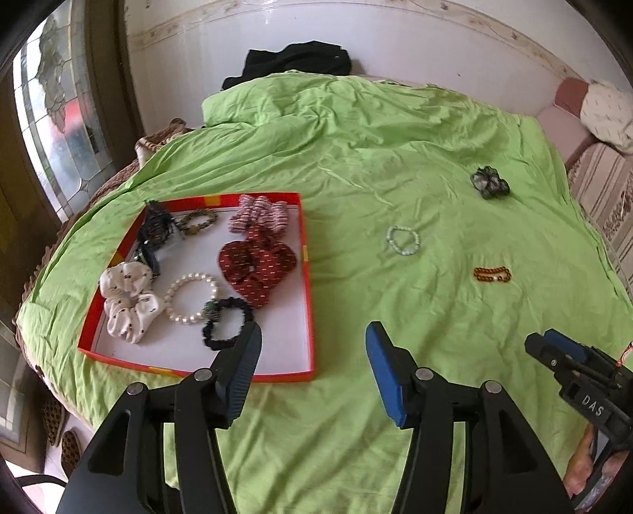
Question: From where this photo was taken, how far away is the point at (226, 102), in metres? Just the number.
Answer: 0.546

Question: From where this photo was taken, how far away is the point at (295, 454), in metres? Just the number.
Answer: 0.148

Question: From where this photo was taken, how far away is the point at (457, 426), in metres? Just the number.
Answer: 0.159

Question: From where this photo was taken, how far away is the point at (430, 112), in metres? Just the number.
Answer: 0.471

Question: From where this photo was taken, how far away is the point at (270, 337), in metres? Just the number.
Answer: 0.226

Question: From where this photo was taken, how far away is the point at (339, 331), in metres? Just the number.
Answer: 0.237

